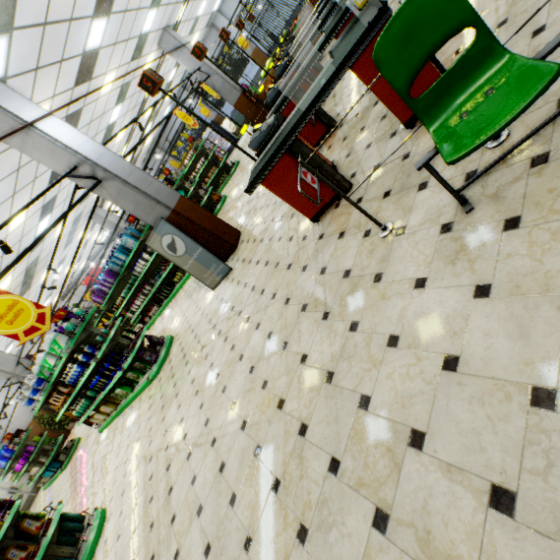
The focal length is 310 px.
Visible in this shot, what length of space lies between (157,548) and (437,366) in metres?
3.64

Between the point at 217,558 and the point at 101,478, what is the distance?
20.1ft

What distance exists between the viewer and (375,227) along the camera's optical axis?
2921 mm

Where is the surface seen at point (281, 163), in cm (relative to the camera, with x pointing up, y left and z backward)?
(131, -3, -357)

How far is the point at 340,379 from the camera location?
2335 millimetres

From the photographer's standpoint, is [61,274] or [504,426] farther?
[61,274]

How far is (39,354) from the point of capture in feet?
24.6

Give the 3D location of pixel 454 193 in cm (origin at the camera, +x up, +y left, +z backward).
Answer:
(58, -117, -207)

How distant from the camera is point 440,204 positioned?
2344 millimetres

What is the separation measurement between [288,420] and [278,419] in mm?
167

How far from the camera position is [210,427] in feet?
12.4

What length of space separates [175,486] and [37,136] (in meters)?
6.14

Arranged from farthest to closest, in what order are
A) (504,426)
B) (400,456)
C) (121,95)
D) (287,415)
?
(121,95)
(287,415)
(400,456)
(504,426)

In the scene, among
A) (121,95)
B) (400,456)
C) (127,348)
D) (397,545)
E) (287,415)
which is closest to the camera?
(397,545)

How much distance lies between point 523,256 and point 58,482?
17.3 m

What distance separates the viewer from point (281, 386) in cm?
294

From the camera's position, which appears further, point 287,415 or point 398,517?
point 287,415

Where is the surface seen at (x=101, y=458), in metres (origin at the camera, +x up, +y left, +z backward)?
(-4.55, 4.52, -8.21)

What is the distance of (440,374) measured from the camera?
1.69 meters

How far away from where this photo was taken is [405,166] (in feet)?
9.82

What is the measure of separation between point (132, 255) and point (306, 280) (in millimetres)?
8664

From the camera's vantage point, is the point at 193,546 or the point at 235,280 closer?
the point at 193,546

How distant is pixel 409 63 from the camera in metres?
1.78
